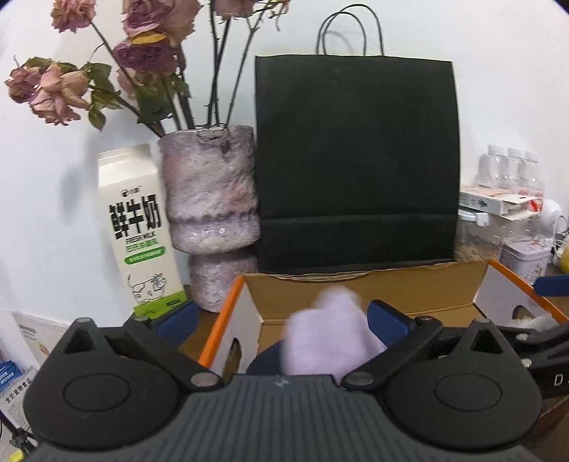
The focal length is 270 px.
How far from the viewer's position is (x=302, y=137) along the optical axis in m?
0.283

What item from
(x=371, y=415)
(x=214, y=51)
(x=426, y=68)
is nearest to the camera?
(x=371, y=415)

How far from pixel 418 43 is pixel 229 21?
326mm

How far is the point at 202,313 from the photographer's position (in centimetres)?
34.7

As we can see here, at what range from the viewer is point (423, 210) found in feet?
0.962

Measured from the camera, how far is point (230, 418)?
0.150ft

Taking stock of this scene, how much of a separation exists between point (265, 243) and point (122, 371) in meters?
0.265

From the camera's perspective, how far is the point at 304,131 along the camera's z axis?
11.04 inches

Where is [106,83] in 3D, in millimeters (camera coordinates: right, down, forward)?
(-222, -194, 237)

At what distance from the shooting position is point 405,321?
10.0 centimetres

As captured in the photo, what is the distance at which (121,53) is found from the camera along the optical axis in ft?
0.538

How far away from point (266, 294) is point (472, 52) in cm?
55.6

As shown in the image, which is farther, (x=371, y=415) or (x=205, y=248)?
(x=205, y=248)

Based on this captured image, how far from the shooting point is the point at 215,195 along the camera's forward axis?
11.27 inches

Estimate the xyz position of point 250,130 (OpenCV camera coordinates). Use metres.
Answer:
(-0.037, -0.124, 0.290)

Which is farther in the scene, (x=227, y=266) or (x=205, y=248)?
(x=227, y=266)

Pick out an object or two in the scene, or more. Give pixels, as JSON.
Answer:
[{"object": "blurred lilac cloth", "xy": [327, 338]}]

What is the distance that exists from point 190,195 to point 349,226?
0.613ft
